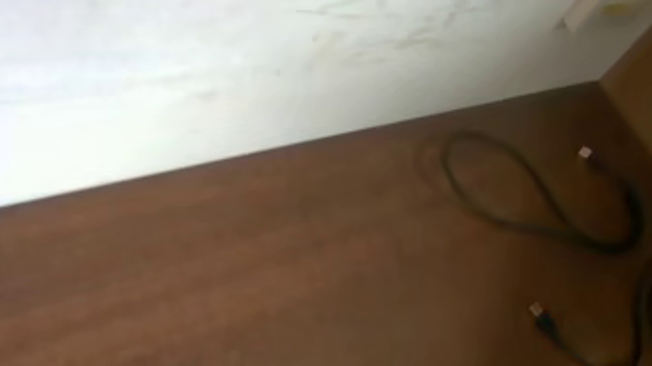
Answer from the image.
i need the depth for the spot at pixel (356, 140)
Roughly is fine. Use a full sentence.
The depth at the spot at pixel (356, 140) is 697 mm.

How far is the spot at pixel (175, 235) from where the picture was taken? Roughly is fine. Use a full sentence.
The camera is separated from the spot at pixel (175, 235) by 557 mm.

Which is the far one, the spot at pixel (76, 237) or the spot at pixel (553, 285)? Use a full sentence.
Between the spot at pixel (76, 237) and the spot at pixel (553, 285), the greater distance from the camera belongs to the spot at pixel (553, 285).

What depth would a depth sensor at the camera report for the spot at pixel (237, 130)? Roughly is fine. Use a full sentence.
The z-distance from the camera to the spot at pixel (237, 130) is 587 mm.

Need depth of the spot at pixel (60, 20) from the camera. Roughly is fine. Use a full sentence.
The distance between the lens and the spot at pixel (60, 20) is 392 mm.

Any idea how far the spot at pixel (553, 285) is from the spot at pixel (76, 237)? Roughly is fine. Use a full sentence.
The direct distance between the spot at pixel (553, 285) and the spot at pixel (76, 237) works out to 471 mm.

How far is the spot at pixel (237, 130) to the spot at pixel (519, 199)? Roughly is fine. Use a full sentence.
The estimated distance from the spot at pixel (519, 199) to the spot at pixel (237, 130) is 342 mm.

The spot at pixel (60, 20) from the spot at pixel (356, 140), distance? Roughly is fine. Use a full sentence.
The actual distance between the spot at pixel (60, 20) and the spot at pixel (356, 140) is close to 361 mm.

